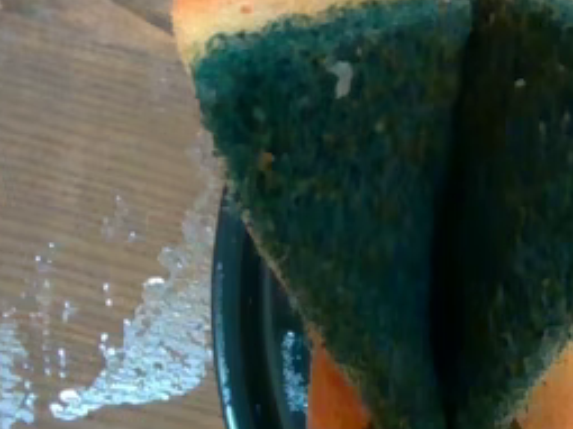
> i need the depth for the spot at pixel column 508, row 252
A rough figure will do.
approximately 7 centimetres
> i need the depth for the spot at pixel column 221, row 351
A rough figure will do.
approximately 26 centimetres
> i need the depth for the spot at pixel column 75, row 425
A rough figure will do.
approximately 27 centimetres
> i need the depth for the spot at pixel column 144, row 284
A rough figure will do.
approximately 27 centimetres
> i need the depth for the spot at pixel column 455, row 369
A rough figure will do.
approximately 8 centimetres
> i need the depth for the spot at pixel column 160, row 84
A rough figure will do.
approximately 27 centimetres
